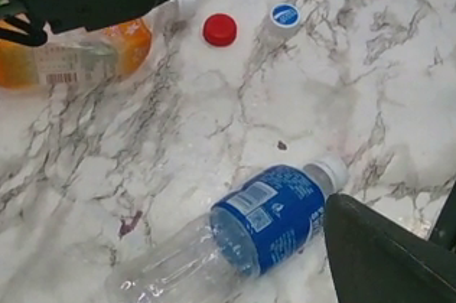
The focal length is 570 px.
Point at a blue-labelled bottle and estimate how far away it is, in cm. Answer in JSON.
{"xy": [168, 287], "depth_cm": 43.6}
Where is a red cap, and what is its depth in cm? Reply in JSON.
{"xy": [220, 31], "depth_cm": 53.7}
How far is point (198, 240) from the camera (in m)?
0.453
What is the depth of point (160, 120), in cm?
50.4
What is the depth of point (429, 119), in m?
0.507
